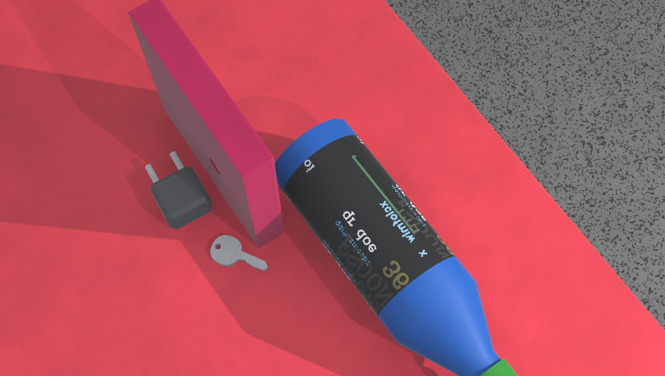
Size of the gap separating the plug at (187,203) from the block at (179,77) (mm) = 8
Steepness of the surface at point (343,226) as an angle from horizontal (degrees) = 38
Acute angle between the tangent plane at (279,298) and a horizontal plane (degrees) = 0
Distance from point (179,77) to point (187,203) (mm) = 108
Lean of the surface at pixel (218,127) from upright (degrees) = 90
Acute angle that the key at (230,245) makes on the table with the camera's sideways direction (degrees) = 24
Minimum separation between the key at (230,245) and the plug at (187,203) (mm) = 19
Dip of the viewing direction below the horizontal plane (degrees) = 68
